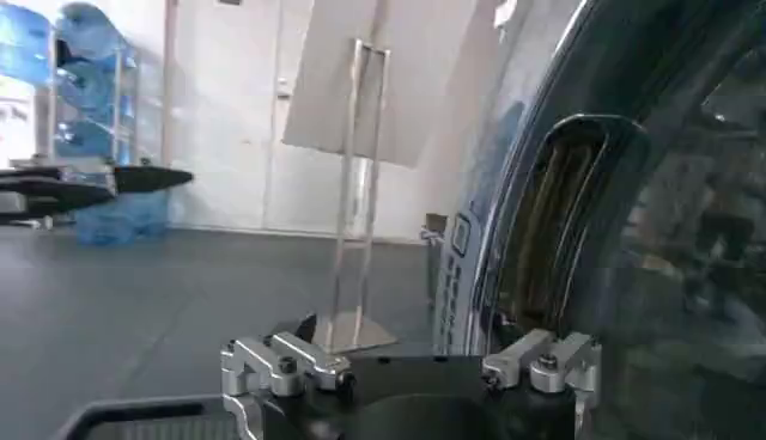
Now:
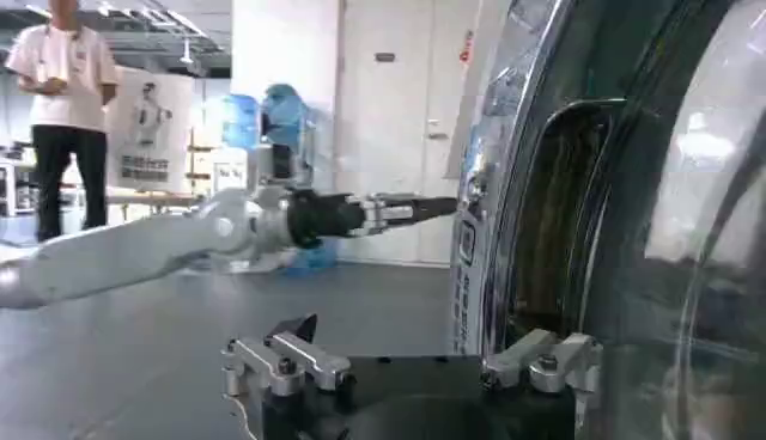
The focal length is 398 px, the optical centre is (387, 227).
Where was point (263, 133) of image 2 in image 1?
[60, 65]
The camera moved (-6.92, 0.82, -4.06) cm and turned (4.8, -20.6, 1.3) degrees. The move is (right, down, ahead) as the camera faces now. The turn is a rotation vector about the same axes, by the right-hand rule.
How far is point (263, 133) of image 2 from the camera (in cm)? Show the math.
Same point in image 1: (60, 65)
Lens distortion: small
With the camera's turn undone = (60, 65) rotated by (-4.8, 20.6, -1.3) degrees = (254, 133)
Disparity in x = 254 - 263 = -9 px, too small to triangulate
Depth by eye: about 317.3 cm
